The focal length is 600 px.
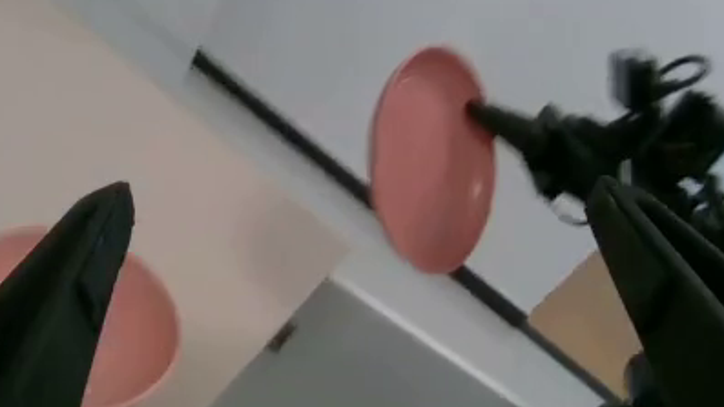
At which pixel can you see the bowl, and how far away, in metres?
(135, 313), 0.434 metres

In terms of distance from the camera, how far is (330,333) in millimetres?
756

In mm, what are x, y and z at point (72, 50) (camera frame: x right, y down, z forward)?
(-363, -191, 739)

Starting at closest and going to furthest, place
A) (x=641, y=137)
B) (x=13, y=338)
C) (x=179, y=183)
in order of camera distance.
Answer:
1. (x=13, y=338)
2. (x=641, y=137)
3. (x=179, y=183)

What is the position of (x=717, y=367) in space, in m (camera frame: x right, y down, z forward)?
(0.053, 0.025, 0.092)

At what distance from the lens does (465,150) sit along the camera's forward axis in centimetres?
54.5

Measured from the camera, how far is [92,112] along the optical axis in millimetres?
666

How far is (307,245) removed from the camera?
69.3 cm

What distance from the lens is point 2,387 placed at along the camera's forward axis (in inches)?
2.97

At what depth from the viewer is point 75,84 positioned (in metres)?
0.687

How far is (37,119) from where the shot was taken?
602 mm

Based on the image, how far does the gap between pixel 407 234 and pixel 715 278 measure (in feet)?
1.287

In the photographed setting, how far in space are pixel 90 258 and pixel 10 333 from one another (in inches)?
0.80

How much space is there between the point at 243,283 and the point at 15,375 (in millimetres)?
511

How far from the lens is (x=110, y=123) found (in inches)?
26.25

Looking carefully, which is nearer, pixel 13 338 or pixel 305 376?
pixel 13 338

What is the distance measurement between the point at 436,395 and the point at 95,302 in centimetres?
72.1

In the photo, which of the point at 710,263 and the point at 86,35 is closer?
the point at 710,263
